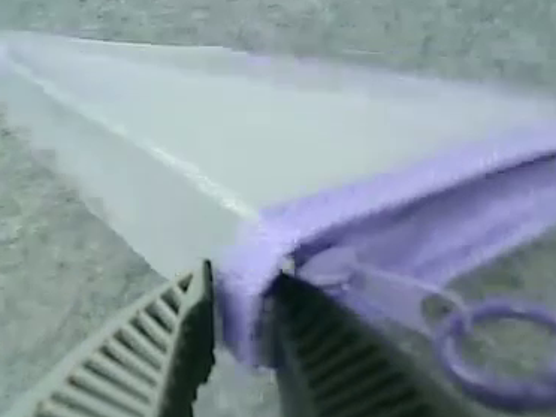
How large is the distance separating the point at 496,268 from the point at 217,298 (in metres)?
0.16

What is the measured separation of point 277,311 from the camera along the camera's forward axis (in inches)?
4.62

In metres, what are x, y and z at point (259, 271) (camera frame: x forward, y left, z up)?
(0.122, 0.003, -0.011)

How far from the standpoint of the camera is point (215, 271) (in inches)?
5.22

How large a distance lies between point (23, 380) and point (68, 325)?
0.92 inches

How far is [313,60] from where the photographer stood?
0.33 metres

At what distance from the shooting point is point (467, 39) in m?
0.35

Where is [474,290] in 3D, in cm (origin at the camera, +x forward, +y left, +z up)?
(25.6, -7.4, -3.1)

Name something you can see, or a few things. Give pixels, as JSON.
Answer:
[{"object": "pouch", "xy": [239, 144]}]

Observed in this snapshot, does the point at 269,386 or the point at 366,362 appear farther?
the point at 269,386

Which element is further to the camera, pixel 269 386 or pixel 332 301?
pixel 269 386

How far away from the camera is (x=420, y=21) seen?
354mm

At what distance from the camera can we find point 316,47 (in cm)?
34.1

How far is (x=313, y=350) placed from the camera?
0.10m

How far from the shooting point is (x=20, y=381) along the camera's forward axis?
9.09 inches

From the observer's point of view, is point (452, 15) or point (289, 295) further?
point (452, 15)

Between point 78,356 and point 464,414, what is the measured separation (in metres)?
0.06

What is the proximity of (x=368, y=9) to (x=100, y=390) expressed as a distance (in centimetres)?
30.5
